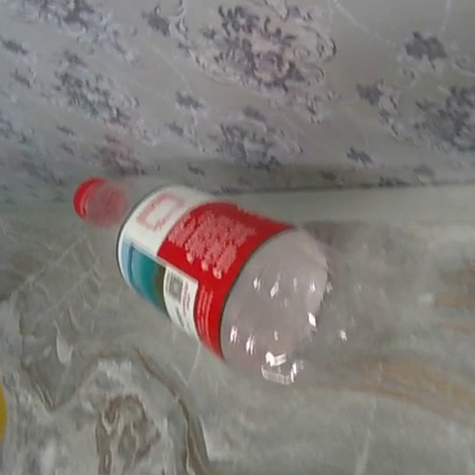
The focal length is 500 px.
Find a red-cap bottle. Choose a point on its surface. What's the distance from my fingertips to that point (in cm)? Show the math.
Where the fingertips would meet: at (246, 384), depth ~ 9.3 cm
Red-cap bottle: at (102, 200), depth ~ 33.8 cm
Ahead = object depth - fingertip depth = 33.8 - 9.3 = 24.5 cm
Right of the fingertips ~ -9.4 cm
Down from the fingertips ~ -3.1 cm
Straight-line distance = sqrt(ahead**2 + right**2 + down**2) = sqrt(24.5**2 + (-9.4)**2 + (-3.1)**2) = 26.4 cm
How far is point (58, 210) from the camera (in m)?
0.45
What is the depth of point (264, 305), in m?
0.20
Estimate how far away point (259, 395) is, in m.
0.24
